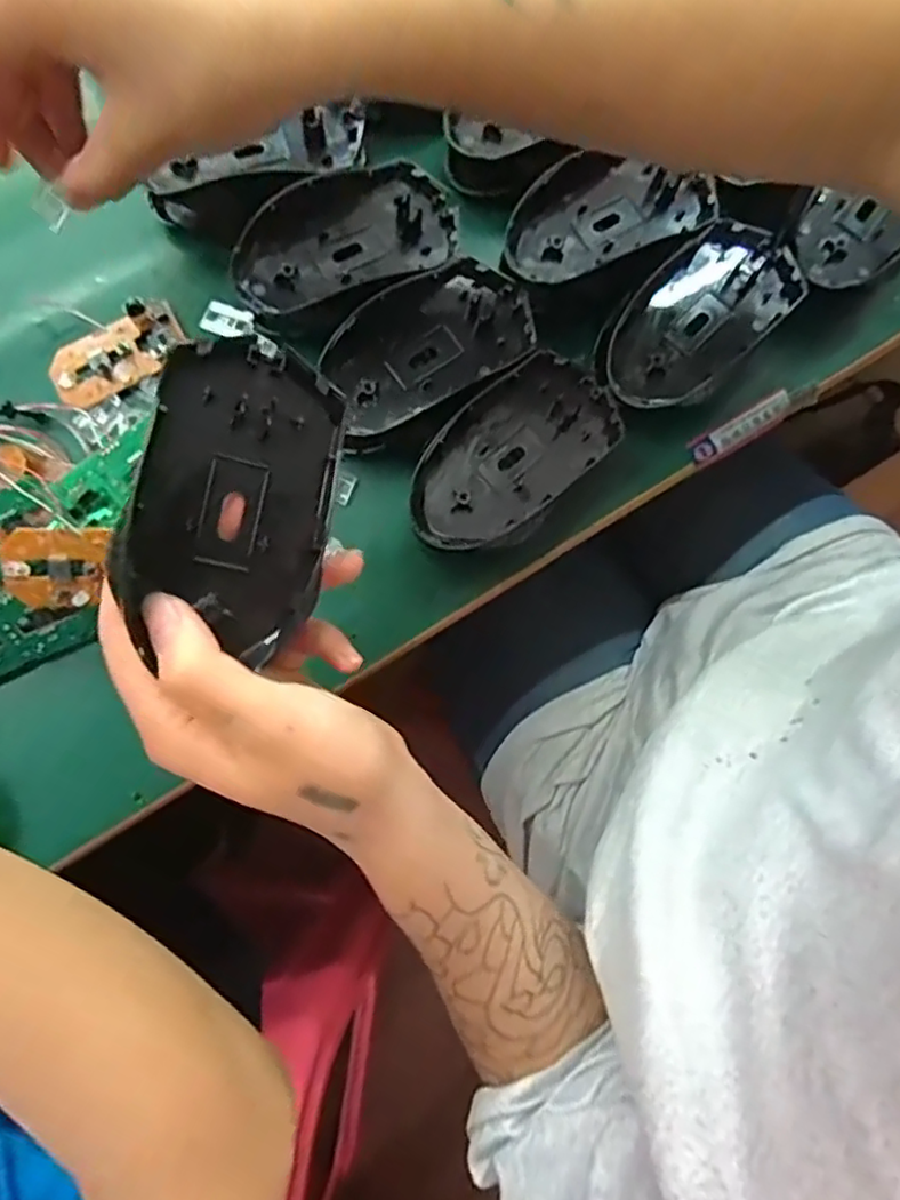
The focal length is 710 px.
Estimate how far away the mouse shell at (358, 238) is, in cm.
35.0
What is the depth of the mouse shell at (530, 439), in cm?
33.6
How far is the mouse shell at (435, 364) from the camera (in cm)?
34.5
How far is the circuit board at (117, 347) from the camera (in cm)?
35.3
